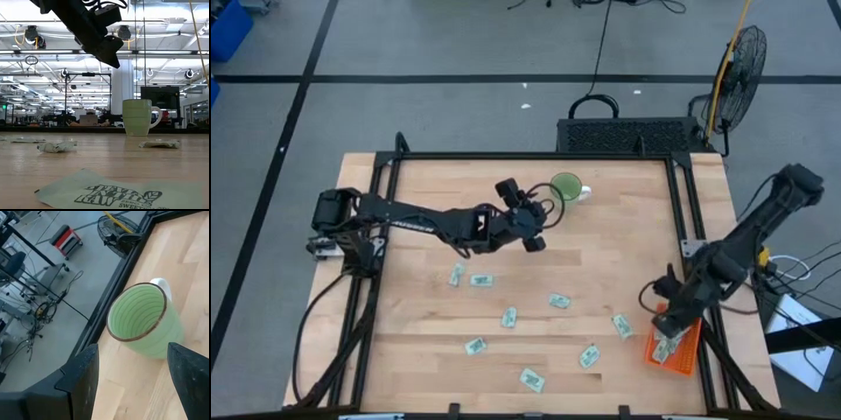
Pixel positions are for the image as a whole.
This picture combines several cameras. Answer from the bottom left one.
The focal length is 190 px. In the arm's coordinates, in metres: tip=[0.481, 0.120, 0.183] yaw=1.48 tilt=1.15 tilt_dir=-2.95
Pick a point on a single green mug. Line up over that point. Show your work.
Single green mug: pixel (143, 321)
Going straight down, the gripper lands at: (207, 417)
Gap right in the picture: about -0.044 m
Gap up in the picture: about 0.135 m
Picture right, in the arm's axes = (cos(yaw), sin(yaw)) = (cos(1.48), sin(1.48)) = (0.091, 0.996)
Picture up, in the arm's axes = (-sin(yaw), cos(yaw)) = (-0.996, 0.091)
Move = gap right * picture right + gap up * picture up = -0.044 * (0.091, 0.996) + 0.135 * (-0.996, 0.091) = (-0.138, -0.032) m
Goal = tip + move = (0.481, 0.120) + (-0.138, -0.032) = (0.343, 0.088) m
Length of the move = sqrt((-0.138)^2 + (-0.032)^2) = 0.142 m
Lined up already (within 0.02 m)? 0.142 >= 0.02, so no
